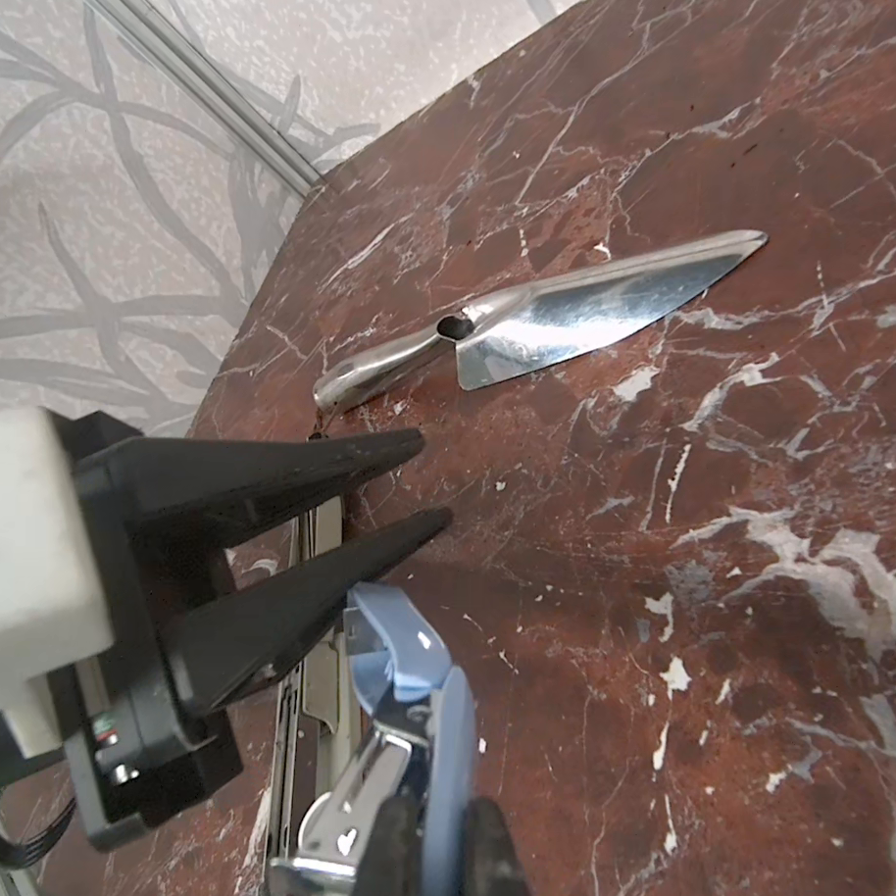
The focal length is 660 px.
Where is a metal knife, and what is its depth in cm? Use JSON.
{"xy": [522, 328], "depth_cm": 34.7}
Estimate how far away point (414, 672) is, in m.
0.130
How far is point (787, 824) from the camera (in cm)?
18.2
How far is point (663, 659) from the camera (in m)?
0.229
